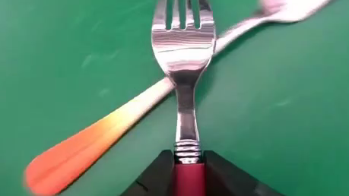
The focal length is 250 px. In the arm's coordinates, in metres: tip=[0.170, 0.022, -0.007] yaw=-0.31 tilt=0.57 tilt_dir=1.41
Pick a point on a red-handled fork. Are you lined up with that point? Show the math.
Red-handled fork: pixel (185, 94)
Where the gripper would land: (189, 162)
Error right in the picture ≈ -0.001 m
Error up in the picture ≈ 0.028 m
Picture right, in the arm's axes = (cos(yaw), sin(yaw)) = (cos(-0.31), sin(-0.31)) = (0.952, -0.305)
Picture up, in the arm's axes = (-sin(yaw), cos(yaw)) = (0.305, 0.952)
Move = error right * picture right + error up * picture up = -0.001 * (0.952, -0.305) + 0.028 * (0.305, 0.952) = (0.008, 0.027) m
New position = tip + move = (0.170, 0.022) + (0.008, 0.027) = (0.178, 0.049) m
Distance to move = sqrt(0.008^2 + 0.027^2) = 0.028 m
Lined up (within 0.02 m)? 0.028 >= 0.02, so no
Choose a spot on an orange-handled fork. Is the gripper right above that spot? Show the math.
Orange-handled fork: pixel (100, 136)
Where the gripper would land: (189, 162)
Error right in the picture ≈ -0.042 m
Error up in the picture ≈ 0.012 m
Picture right, in the arm's axes = (cos(yaw), sin(yaw)) = (cos(-0.31), sin(-0.31)) = (0.952, -0.305)
Picture up, in the arm's axes = (-sin(yaw), cos(yaw)) = (0.305, 0.952)
Move = error right * picture right + error up * picture up = -0.042 * (0.952, -0.305) + 0.012 * (0.305, 0.952) = (-0.036, 0.024) m
New position = tip + move = (0.170, 0.022) + (-0.036, 0.024) = (0.134, 0.046) m
Distance to move = sqrt((-0.036)^2 + 0.024^2) = 0.043 m
Lined up (within 0.02 m)? 0.043 >= 0.02, so no
